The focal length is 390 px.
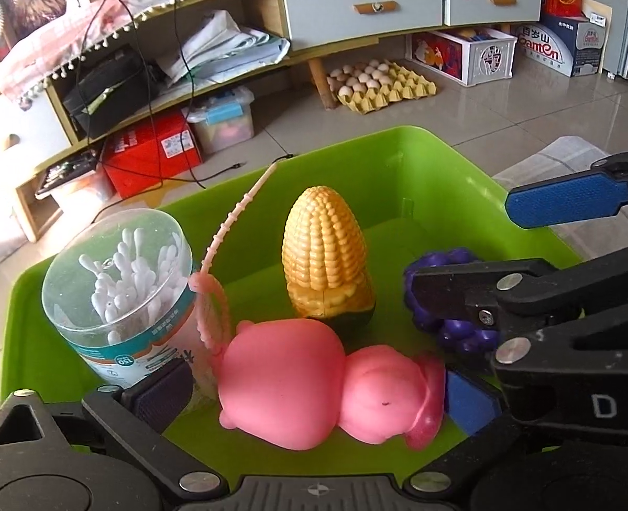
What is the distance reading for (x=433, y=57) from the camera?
118.0 cm

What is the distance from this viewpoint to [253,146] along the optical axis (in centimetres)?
96.5

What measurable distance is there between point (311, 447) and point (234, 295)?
10.9cm

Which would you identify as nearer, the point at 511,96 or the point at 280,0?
the point at 280,0

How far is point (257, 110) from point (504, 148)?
0.695 m

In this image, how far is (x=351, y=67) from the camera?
1138 millimetres

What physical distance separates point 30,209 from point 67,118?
29.9cm

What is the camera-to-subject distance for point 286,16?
78.4 centimetres

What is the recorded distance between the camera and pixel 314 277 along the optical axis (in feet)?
0.514

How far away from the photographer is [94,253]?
5.75 inches

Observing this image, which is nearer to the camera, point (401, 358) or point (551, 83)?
point (401, 358)

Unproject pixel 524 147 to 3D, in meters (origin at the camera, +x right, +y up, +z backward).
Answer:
(0.539, 0.284, -0.882)

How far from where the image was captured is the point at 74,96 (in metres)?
0.667

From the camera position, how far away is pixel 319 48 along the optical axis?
87.5cm

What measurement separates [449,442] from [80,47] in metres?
0.878

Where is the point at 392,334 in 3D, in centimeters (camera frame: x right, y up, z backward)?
(4.1, -4.1, -19.8)

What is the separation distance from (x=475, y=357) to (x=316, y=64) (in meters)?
0.953

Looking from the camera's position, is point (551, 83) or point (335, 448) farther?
point (551, 83)

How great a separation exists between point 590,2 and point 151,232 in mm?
1837

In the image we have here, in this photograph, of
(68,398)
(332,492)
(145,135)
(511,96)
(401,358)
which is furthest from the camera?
(511,96)

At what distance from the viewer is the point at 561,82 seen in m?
1.158

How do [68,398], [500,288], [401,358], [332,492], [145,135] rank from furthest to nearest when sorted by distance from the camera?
[145,135], [68,398], [401,358], [500,288], [332,492]

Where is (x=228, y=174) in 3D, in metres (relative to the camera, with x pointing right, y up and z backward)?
(-0.201, 0.192, -0.897)
